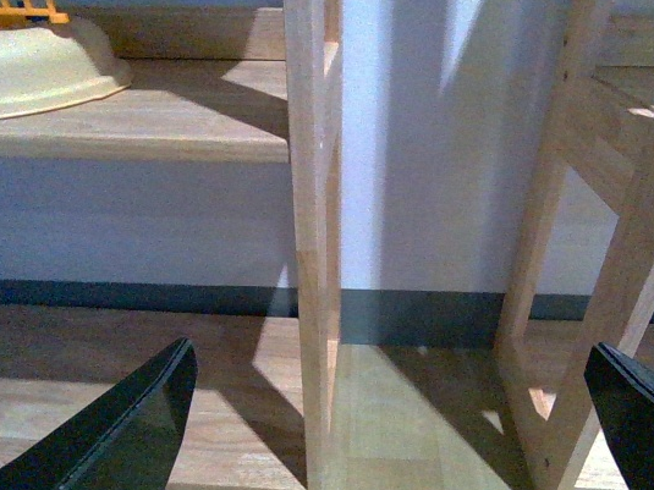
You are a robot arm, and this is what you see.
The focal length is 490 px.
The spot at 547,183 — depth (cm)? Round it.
58
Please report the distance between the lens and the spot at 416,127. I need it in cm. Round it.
61
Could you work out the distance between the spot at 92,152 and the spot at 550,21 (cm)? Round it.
49
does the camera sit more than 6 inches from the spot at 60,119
yes
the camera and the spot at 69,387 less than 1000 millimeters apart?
yes
